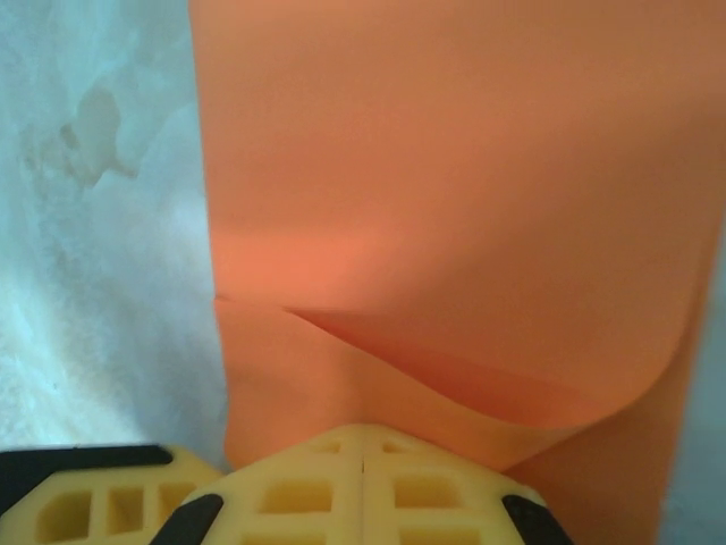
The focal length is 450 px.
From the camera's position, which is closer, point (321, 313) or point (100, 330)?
point (321, 313)

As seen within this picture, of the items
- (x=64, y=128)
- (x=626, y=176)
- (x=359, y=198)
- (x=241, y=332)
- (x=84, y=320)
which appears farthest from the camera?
(x=84, y=320)

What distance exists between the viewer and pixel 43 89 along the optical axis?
14.5 cm

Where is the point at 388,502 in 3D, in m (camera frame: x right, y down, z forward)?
(0.003, 0.031, 0.061)

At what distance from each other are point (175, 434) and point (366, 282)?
98 mm

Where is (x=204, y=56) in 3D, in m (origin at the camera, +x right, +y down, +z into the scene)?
(-0.035, -0.048, 0.097)

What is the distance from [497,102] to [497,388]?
0.145 feet

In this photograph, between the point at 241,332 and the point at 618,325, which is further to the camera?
the point at 241,332

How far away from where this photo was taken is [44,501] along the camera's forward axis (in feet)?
0.29

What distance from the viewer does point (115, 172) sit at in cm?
12.9

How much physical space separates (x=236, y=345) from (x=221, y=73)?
0.06 meters

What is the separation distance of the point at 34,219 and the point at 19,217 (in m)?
0.01

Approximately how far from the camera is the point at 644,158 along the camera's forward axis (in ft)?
0.18

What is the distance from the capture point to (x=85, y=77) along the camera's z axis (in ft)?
0.42

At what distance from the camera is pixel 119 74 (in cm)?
11.7

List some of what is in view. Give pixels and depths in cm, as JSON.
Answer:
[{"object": "tabletop", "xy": [91, 227], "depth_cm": 14.5}, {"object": "paper", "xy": [454, 170], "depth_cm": 6.9}]

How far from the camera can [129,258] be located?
0.442 feet

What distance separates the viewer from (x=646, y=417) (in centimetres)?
6.1
